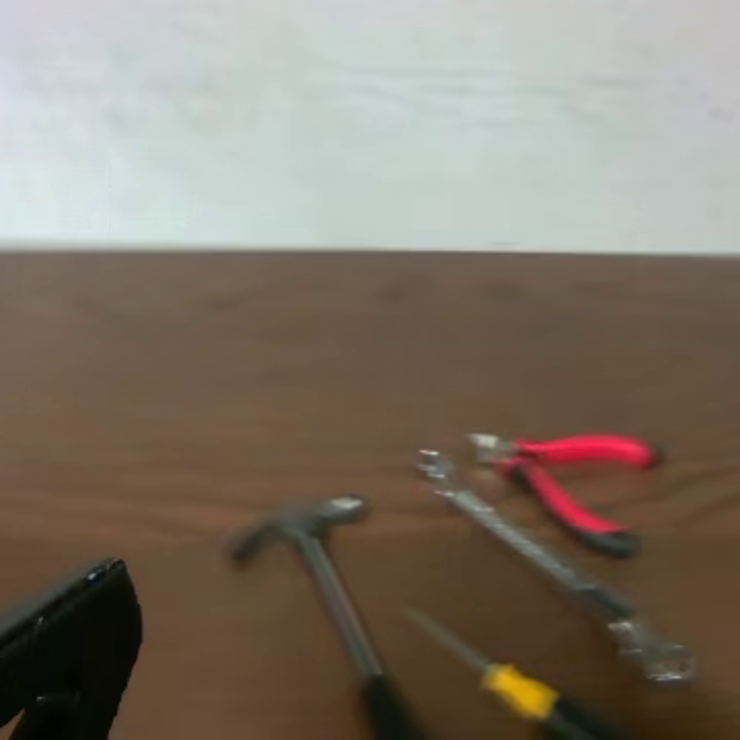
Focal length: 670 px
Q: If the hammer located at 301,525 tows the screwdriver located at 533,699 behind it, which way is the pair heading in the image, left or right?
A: Left.
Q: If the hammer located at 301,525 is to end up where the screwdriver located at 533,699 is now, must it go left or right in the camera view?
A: Right.
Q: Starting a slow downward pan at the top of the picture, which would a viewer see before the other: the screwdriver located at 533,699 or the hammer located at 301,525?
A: The hammer.
